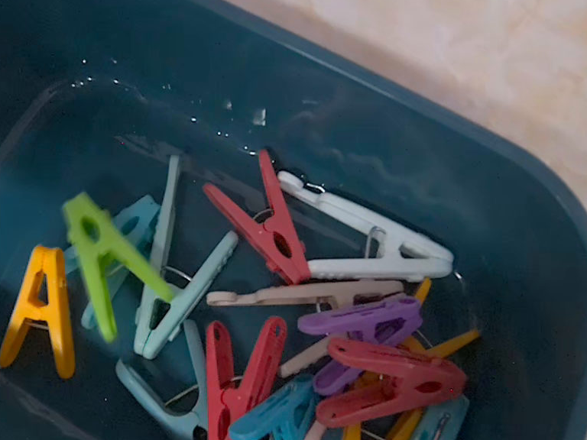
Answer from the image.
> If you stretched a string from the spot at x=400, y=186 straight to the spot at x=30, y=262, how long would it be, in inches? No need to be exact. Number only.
6
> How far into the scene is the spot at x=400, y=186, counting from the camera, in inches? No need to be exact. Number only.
8
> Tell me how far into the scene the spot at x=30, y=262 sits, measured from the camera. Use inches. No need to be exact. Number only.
8
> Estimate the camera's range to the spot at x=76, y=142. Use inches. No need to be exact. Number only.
9
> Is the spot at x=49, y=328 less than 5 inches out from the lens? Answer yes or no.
no
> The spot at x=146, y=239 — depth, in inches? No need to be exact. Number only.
8
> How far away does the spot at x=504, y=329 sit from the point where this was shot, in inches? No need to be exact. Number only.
8
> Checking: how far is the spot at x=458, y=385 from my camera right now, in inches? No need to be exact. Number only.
8
